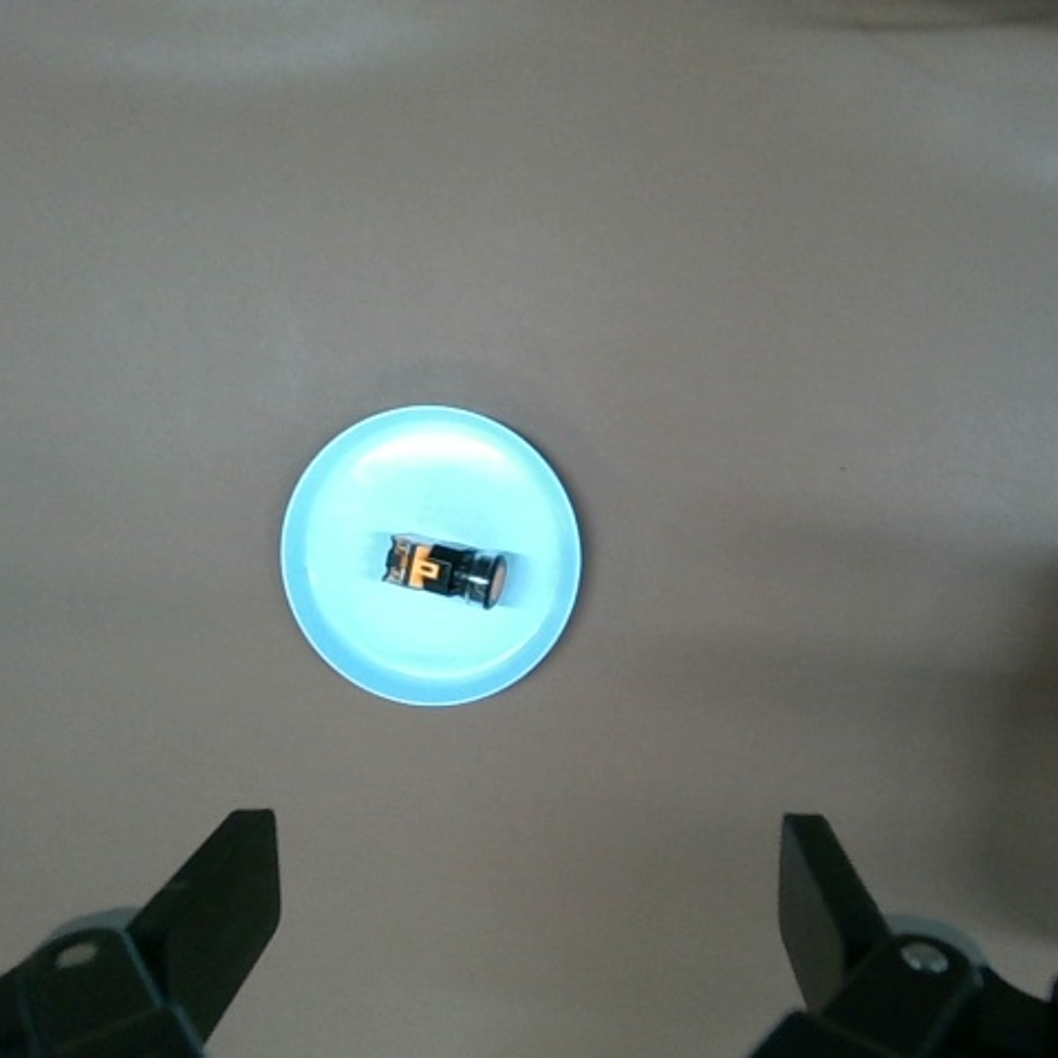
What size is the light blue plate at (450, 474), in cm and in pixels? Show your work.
Real size ≈ 18.7 cm
Edge pixels: (283, 555), (580, 555)
Size in pixels = 580 - 283 = 297 px
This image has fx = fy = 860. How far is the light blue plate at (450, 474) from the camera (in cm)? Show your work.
Depth = focal length * real size / size in pixels = 860 * 18.7 / 297 = 54.1 cm
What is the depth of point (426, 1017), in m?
0.573
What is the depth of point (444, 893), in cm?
56.5
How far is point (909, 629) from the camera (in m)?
0.535
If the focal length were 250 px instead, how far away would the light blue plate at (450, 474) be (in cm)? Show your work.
Depth = focal length * real size / size in pixels = 250 * 18.7 / 297 = 15.7 cm
